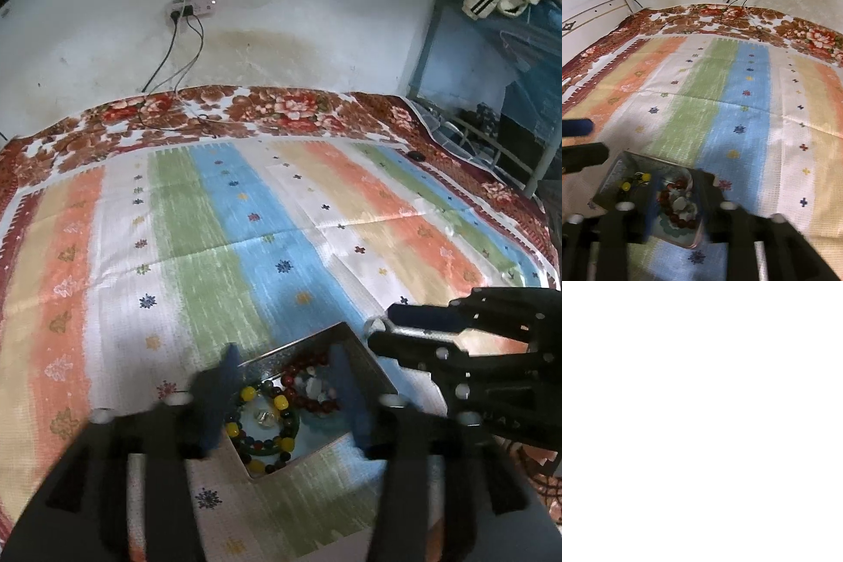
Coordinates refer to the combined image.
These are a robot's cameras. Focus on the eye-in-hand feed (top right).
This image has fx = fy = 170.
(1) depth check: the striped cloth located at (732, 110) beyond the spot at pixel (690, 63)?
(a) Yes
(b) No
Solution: b
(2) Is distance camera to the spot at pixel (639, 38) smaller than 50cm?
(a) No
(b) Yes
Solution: a
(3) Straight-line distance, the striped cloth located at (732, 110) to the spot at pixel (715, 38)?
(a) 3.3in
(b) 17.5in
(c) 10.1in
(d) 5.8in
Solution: b
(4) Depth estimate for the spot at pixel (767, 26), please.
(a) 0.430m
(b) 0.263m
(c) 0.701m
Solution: c
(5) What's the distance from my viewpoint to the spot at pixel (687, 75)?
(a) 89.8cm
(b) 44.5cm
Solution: b
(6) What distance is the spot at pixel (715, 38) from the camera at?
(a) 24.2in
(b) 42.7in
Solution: a
